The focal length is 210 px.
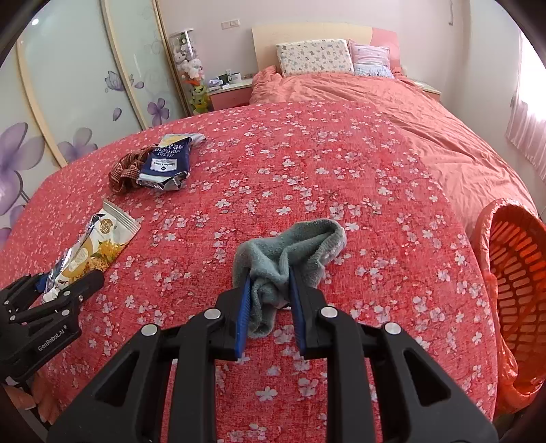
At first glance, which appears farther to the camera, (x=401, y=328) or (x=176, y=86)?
(x=176, y=86)

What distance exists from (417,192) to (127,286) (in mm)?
263

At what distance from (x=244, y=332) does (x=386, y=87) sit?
1723 mm

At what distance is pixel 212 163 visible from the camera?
0.23 metres

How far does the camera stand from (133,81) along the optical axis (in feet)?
3.36

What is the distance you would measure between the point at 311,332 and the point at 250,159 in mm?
189

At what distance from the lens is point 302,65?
1379mm

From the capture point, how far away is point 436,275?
0.11 metres

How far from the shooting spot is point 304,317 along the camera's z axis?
75mm

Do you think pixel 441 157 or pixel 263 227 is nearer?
pixel 263 227

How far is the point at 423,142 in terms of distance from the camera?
0.65m

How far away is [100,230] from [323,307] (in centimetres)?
19.9

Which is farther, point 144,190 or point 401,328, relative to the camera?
point 144,190

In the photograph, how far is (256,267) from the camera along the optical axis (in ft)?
0.35

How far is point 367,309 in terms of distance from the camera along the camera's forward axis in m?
0.11

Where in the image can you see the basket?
(512, 290)

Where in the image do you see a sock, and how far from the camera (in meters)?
(290, 248), 0.116 meters

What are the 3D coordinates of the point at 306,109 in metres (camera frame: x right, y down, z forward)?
(0.055, -0.181, 0.300)

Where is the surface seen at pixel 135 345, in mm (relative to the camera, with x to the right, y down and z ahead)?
(-48, 43, 53)
